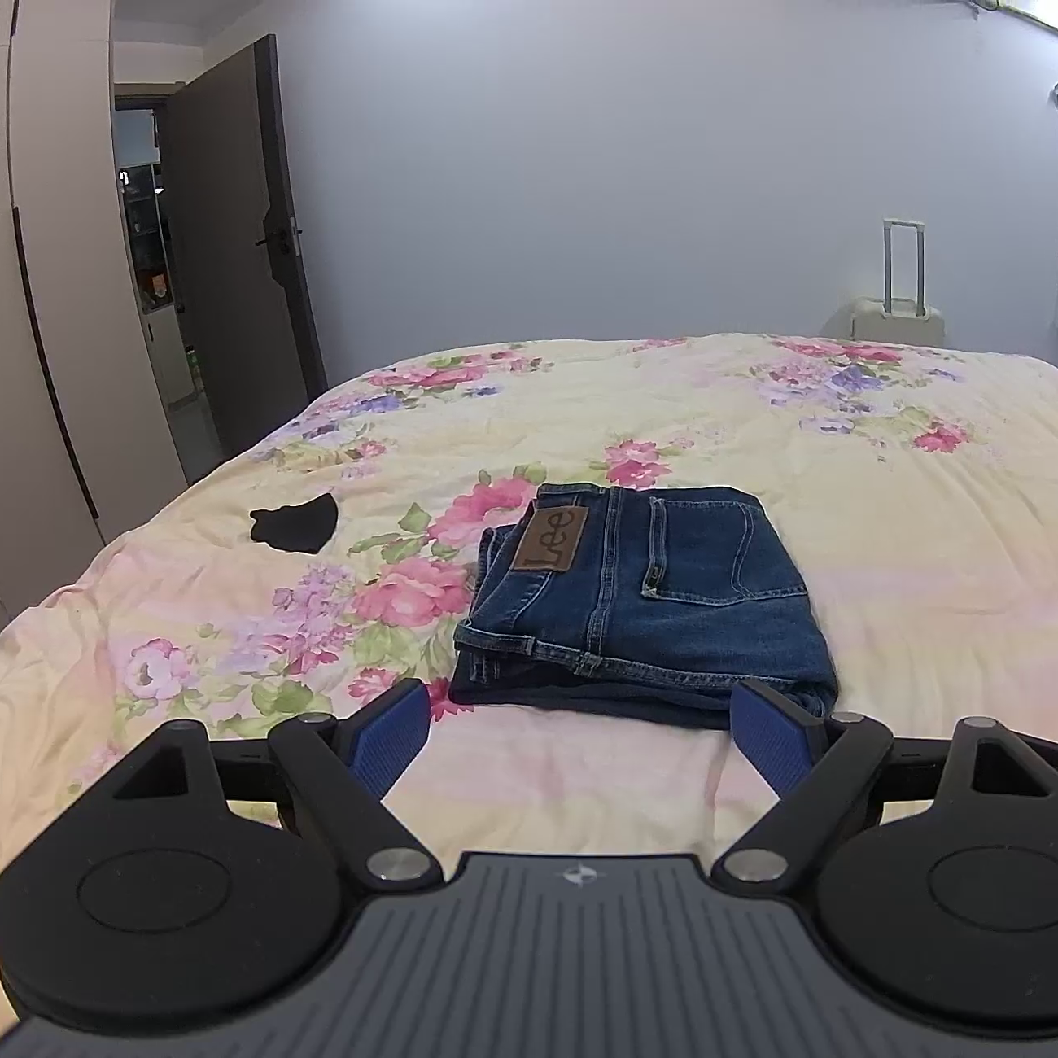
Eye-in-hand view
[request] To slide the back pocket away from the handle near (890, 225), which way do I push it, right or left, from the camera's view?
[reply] left
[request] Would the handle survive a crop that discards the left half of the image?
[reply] yes
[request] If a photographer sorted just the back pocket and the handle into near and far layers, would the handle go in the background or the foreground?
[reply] the background
